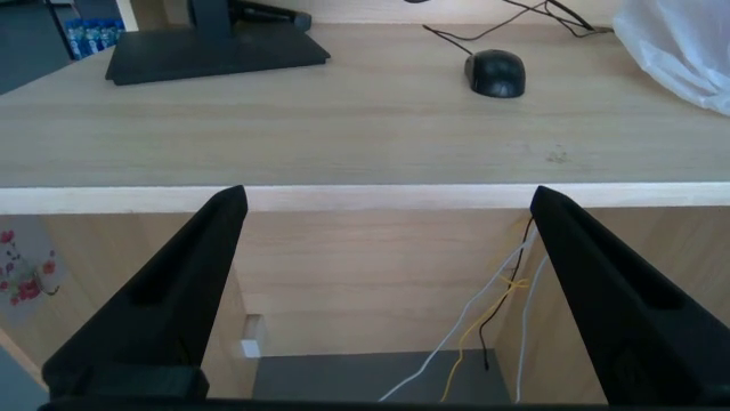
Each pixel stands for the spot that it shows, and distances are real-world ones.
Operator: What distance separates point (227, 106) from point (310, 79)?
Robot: About 4.0 in
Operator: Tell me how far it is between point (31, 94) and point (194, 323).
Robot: About 14.8 in
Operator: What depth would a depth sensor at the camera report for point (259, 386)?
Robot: About 41.7 in
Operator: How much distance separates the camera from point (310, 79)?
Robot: About 14.9 in
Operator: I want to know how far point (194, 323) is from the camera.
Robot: About 3.5 in
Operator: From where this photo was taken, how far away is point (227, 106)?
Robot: About 12.3 in
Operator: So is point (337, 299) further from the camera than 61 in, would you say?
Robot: Nope
